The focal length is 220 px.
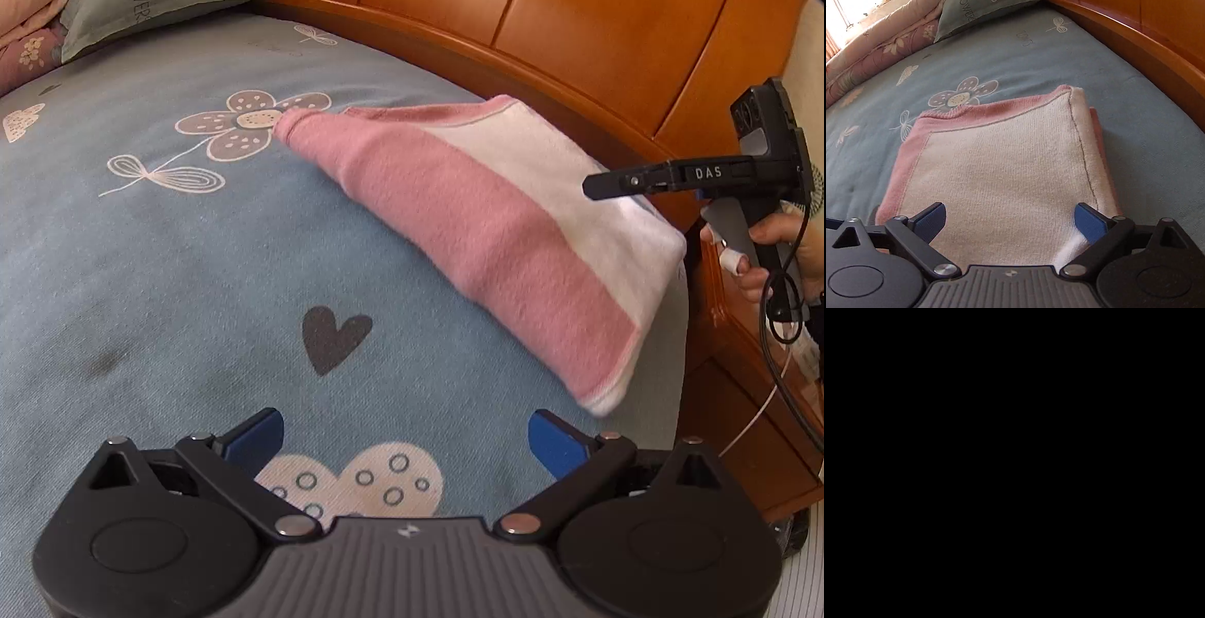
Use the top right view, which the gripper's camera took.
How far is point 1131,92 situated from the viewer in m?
0.28

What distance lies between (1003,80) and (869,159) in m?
0.30

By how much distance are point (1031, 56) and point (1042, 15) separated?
1.099 feet

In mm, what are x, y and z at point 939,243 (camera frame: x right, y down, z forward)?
(-58, 70, 154)

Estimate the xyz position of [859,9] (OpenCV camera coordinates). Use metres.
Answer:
(-1.879, -1.778, 1.720)

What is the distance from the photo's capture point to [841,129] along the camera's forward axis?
0.54 m

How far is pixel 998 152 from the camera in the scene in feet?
0.66

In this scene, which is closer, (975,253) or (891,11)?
(975,253)

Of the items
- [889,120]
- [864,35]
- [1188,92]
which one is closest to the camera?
[1188,92]

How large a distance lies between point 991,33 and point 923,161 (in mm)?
590

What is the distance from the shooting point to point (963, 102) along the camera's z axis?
38.7cm

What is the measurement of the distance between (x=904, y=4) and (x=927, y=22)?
1.73 m

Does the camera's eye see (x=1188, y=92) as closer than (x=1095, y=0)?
Yes

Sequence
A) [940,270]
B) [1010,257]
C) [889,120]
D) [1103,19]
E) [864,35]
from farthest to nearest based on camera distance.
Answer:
[864,35] → [889,120] → [1103,19] → [1010,257] → [940,270]

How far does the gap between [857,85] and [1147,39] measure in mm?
1171

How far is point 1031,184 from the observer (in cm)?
16.6

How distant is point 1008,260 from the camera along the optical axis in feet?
0.43

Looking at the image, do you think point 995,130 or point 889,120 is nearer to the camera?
point 995,130

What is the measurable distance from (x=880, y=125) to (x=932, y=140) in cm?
30.0

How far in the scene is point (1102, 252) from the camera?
2.58 inches

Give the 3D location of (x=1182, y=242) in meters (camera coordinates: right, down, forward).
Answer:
(0.066, 0.035, 0.063)

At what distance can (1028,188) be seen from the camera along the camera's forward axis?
0.17 metres

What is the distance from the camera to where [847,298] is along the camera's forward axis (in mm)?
34
